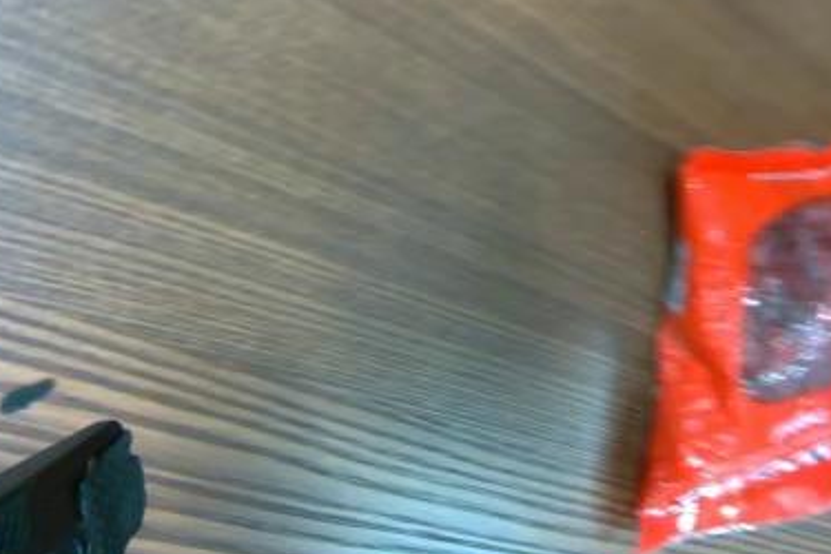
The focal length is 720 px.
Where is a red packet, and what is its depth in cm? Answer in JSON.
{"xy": [781, 216], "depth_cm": 26.8}
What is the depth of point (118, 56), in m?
0.173
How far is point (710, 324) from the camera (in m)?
0.268
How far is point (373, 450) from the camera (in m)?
0.229
